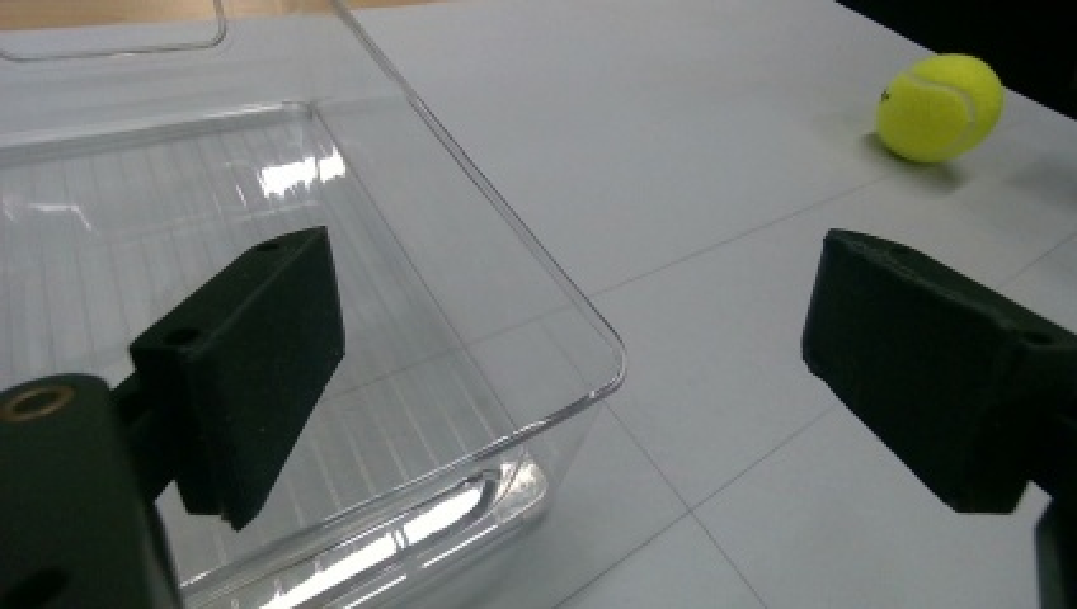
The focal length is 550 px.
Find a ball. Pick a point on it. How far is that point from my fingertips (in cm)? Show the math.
Where the fingertips would meet: pixel (562, 280), depth ≈ 10.8 cm
Ball: pixel (938, 107), depth ≈ 33.5 cm
Ahead = object depth − fingertip depth = 33.5 − 10.8 = 22.7 cm
Right of the fingertips ≈ 24.0 cm
Down from the fingertips ≈ -11.6 cm
Straight-line distance = √(ahead² + right² + down²) = √(22.7² + 24.0² + (-11.6)²) = 35.0 cm
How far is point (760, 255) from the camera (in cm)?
27.6
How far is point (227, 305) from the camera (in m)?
0.071
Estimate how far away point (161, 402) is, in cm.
6.5
